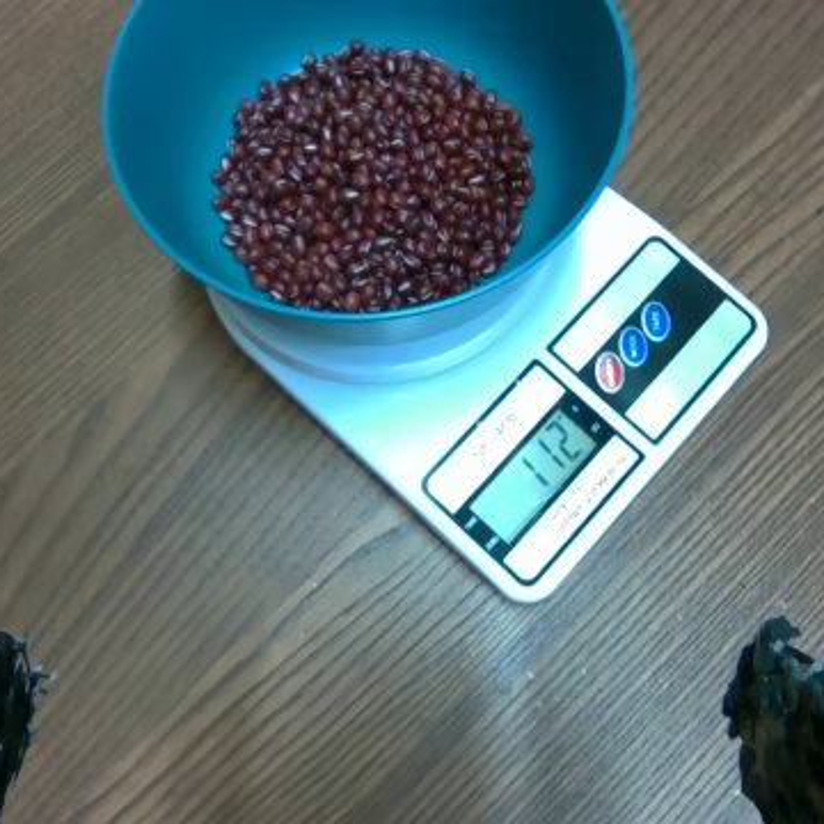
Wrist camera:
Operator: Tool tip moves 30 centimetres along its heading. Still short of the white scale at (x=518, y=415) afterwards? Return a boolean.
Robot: False
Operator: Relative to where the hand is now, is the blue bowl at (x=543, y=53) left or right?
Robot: Right.
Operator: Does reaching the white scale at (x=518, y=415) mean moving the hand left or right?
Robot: Right.
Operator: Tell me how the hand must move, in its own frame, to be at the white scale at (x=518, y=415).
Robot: Right 4.7 centimetres / down 5.2 centimetres / forward 18.2 centimetres.
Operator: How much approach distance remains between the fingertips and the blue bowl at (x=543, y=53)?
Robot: About 23.3 centimetres.
